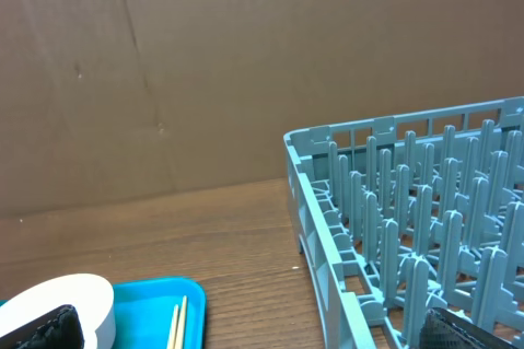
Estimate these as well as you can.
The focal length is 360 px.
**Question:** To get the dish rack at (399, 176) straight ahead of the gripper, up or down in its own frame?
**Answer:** The gripper should go down.

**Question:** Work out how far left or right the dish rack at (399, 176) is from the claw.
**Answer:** Looks like 0.158 m to the right.

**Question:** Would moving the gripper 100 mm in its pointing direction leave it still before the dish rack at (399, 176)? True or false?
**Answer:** True

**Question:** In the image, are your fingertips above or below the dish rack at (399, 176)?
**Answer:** In the image, the fingertips are below the dish rack at (399, 176).

